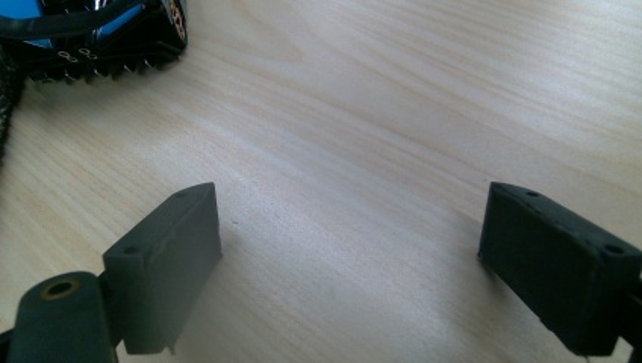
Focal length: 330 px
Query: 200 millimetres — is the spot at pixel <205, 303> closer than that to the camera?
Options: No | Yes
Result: Yes
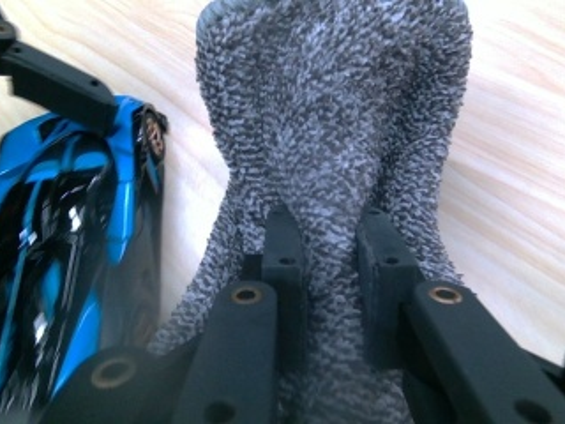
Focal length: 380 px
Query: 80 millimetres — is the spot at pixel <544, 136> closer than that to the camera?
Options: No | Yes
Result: No
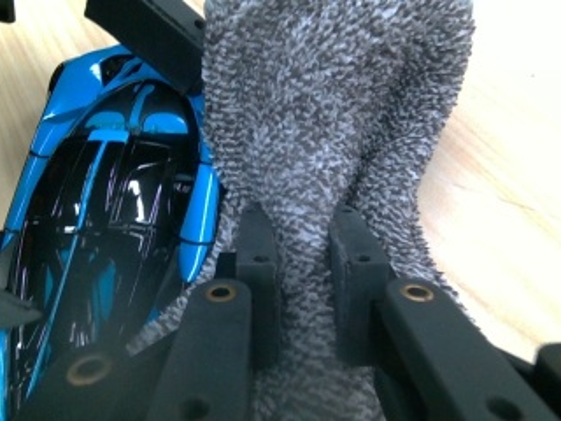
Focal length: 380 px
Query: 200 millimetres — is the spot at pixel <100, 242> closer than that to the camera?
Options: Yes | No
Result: Yes
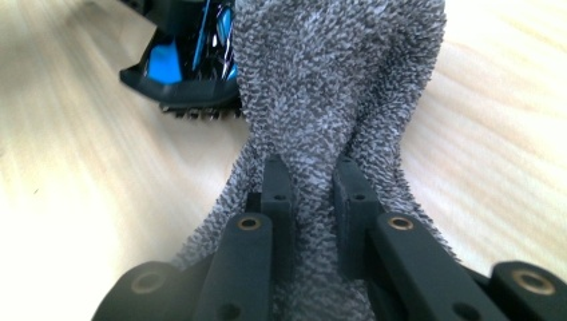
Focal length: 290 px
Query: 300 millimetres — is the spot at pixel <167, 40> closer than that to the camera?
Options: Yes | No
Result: Yes
